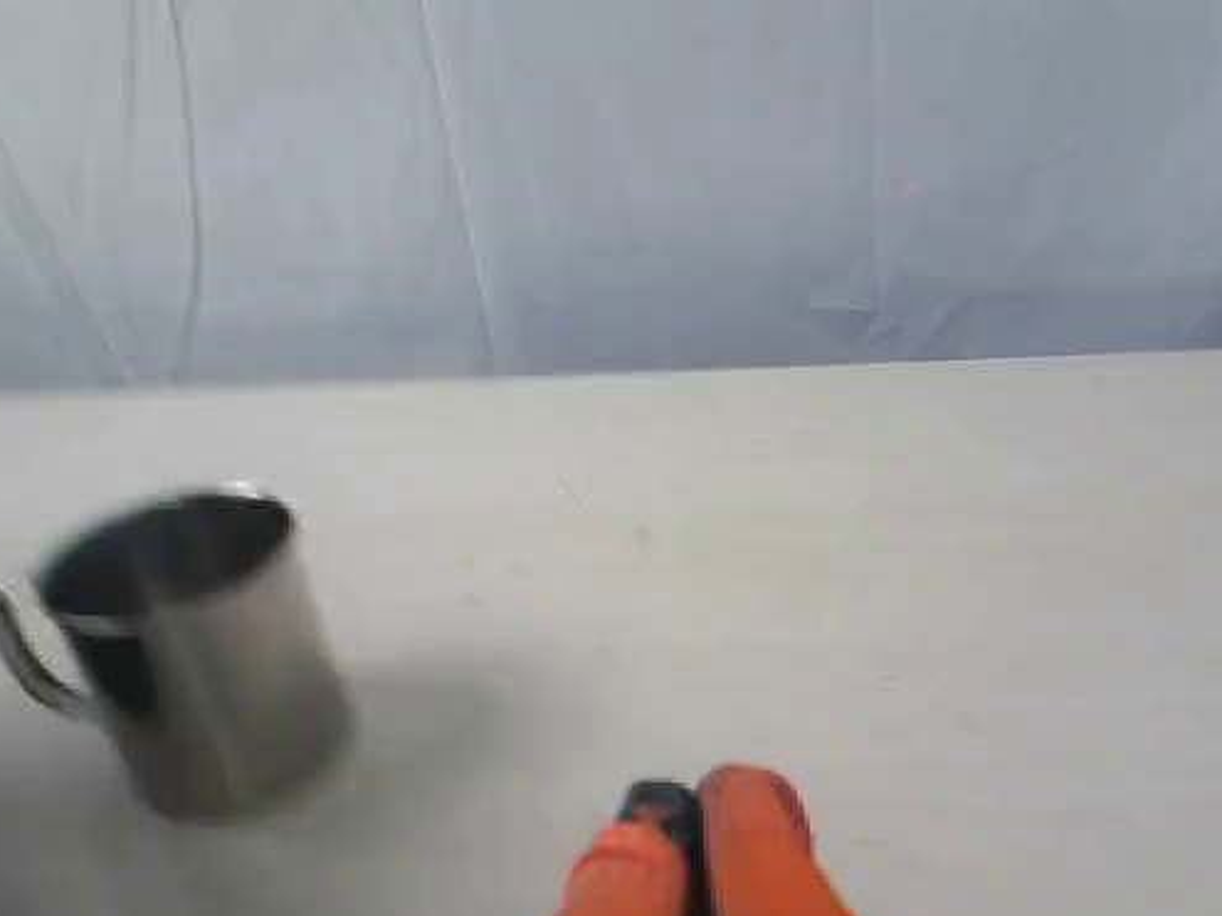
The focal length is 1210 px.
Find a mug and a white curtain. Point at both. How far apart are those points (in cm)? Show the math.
Mug: pixel (188, 648), depth ≈ 38.4 cm
White curtain: pixel (712, 174), depth ≈ 73.2 cm
Gap across the image ≈ 30.4 cm
Depth gap = 73.2 − 38.4 = 34.8 cm
Total distance = √(gap across the image² + depth gap²) = √(30.4² + 34.8²) = 46.2 cm
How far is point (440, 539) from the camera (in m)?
0.56
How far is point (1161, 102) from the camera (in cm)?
68.7
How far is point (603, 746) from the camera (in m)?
0.43
